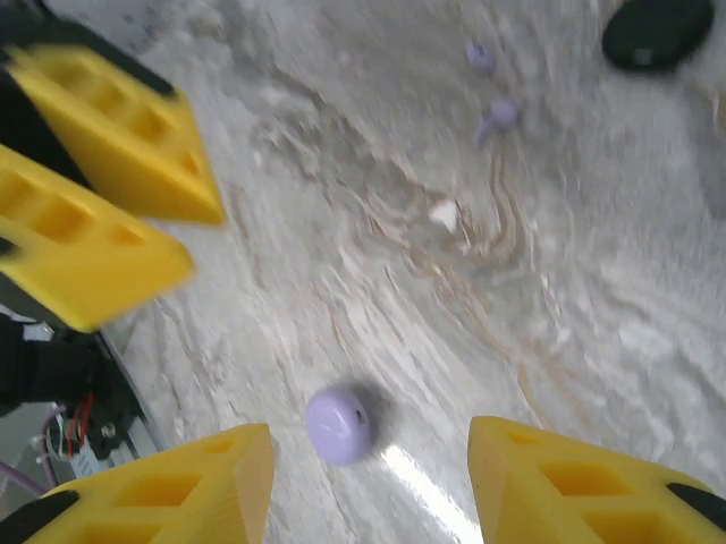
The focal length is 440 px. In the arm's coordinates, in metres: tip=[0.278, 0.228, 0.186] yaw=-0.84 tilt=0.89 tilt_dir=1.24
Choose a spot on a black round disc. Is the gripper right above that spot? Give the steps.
Black round disc: pixel (651, 34)
Where the gripper would land: (540, 418)
Error right in the image: about 0.087 m
Error up in the image: about 0.188 m
Image right, in the arm's axes = (cos(yaw), sin(yaw)) = (cos(-0.84), sin(-0.84)) = (0.667, -0.745)
Image up, in the arm's axes = (-sin(yaw), cos(yaw)) = (0.745, 0.667)
Move = error right * image right + error up * image up = 0.087 * (0.667, -0.745) + 0.188 * (0.745, 0.667) = (0.198, 0.061) m
New position = tip + move = (0.278, 0.228) + (0.198, 0.061) = (0.476, 0.289) m
Length of the move = sqrt(0.198^2 + 0.061^2) = 0.207 m
Lined up (within 0.02 m)? 0.207 >= 0.02, so no
